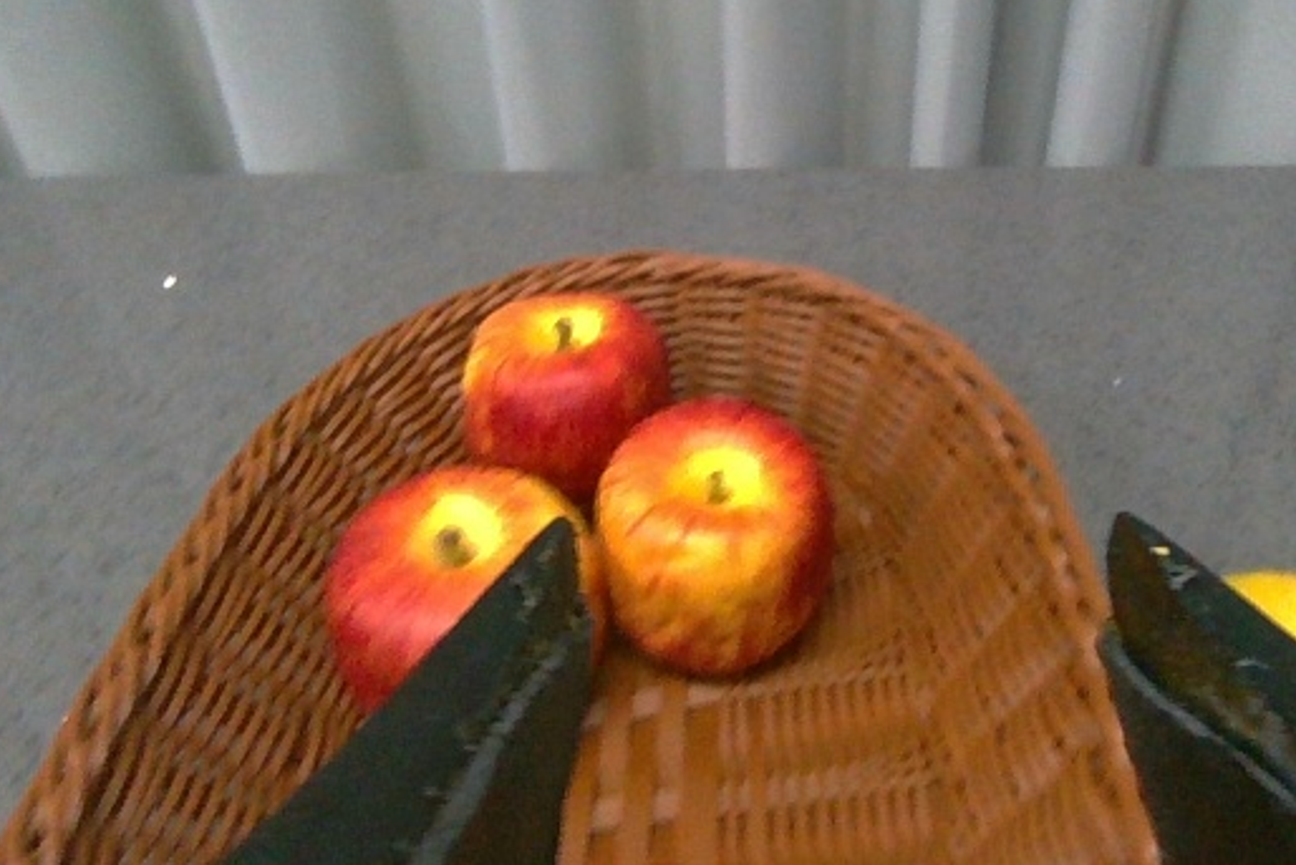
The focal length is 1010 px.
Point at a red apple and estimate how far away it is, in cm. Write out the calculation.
Pixel: (714, 510)
Opposite edges: (692, 402), (744, 670)
Apparent span = √((744 - 692)² + (670 - 402)²) = 273 px
True span ≈ 7.5 cm
Distance = focal length × true span / apparent span = 1010 × 7.5 / 273 = 27.7 cm
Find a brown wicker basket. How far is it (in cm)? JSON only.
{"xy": [926, 755], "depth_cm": 26.8}
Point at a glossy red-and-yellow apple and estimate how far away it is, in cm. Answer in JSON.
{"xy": [563, 377], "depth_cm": 30.1}
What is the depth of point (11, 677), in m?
0.313
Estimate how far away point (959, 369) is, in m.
0.321
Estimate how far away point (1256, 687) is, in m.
0.073
